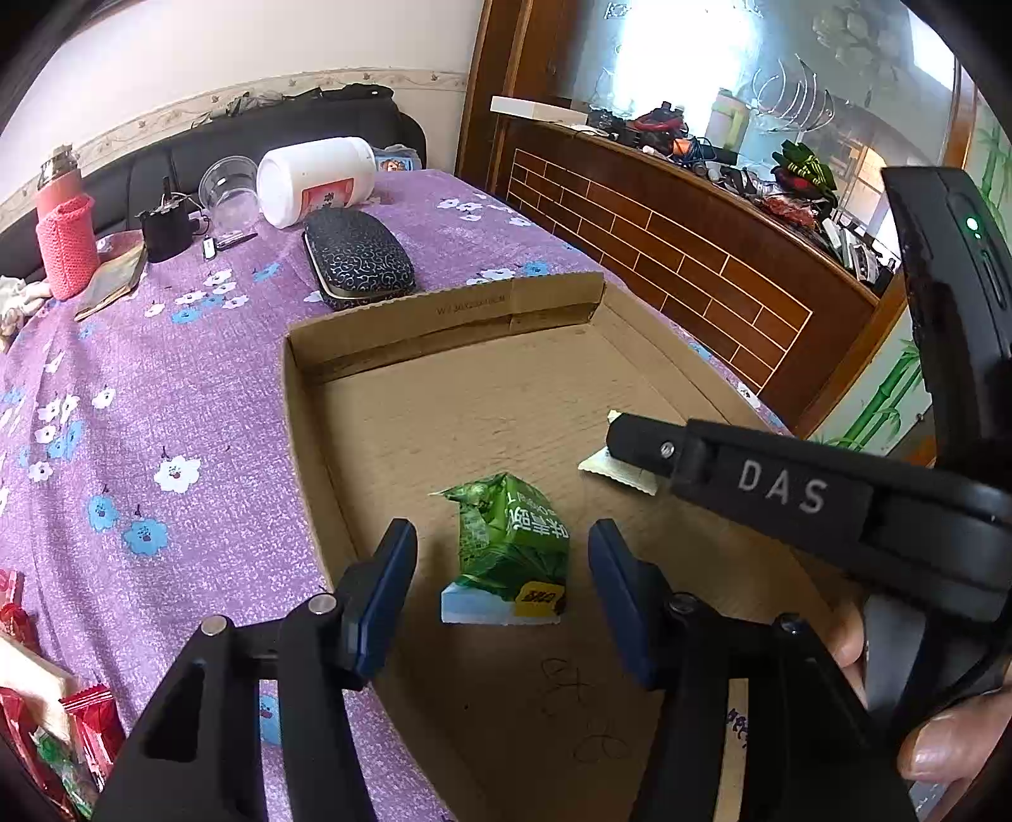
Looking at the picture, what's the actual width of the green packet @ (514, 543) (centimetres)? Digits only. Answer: 3.5
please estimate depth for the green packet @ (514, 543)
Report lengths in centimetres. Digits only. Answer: 11.1
